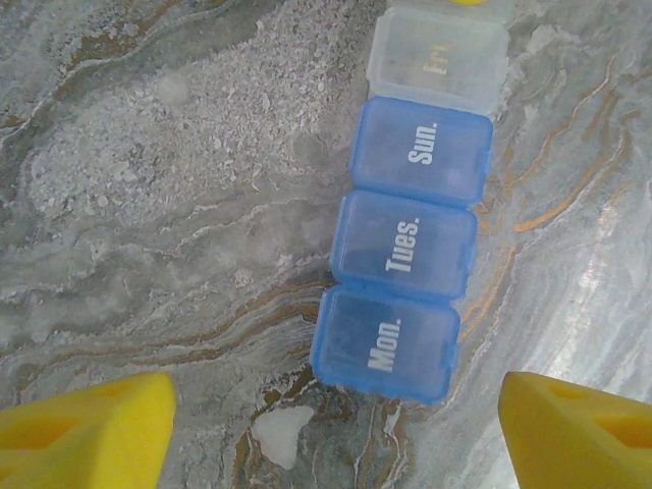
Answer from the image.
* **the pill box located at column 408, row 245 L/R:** Right
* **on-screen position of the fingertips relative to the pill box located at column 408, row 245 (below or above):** Below
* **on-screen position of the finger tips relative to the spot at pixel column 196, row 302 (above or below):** Below
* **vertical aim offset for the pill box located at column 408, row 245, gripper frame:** 2.2 cm up
